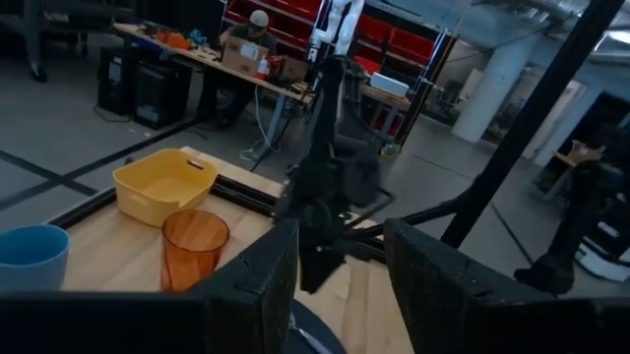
Operator: How far off is the spot at pixel (211, 44) from whoever took this picture (feet)?
Robot: 11.2
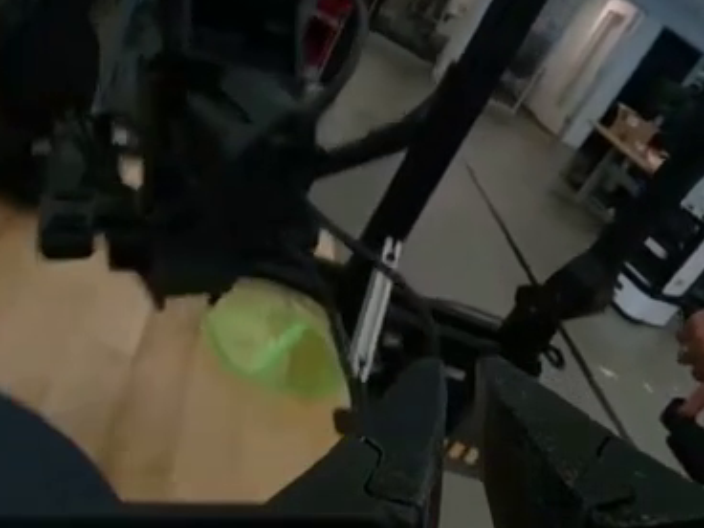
Operator: How far off is the spot at pixel (595, 446) from whoever took this picture (feet)?
Robot: 0.2
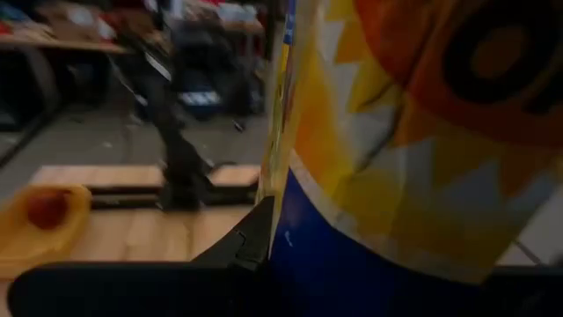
Operator: How far off is the spot at pixel (232, 29) from whoever took this picture (feet)?
Robot: 7.8
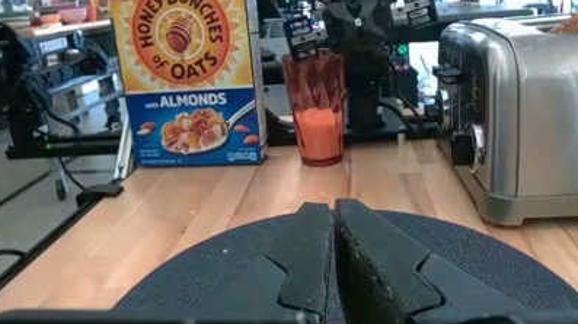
Operator: How far off is the spot at pixel (123, 12) from whoever took this picture (feet)?
Robot: 2.2
